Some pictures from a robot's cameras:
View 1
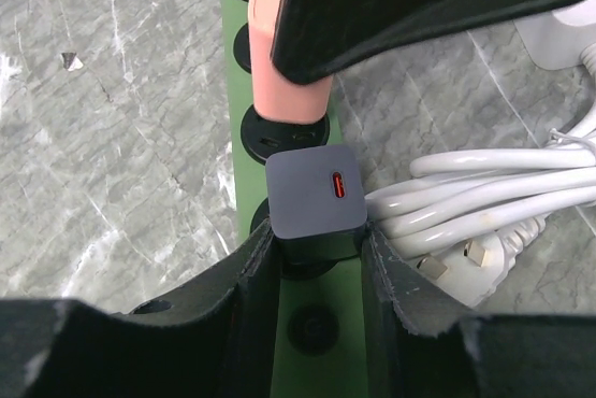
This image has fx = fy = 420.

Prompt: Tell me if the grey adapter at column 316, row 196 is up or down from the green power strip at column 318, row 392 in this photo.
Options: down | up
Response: up

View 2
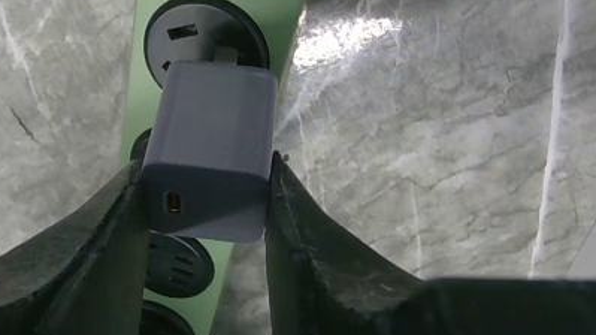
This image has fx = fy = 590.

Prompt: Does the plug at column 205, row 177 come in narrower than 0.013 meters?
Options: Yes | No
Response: No

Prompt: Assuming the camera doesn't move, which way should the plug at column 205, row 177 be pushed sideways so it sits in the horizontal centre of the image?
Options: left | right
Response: right

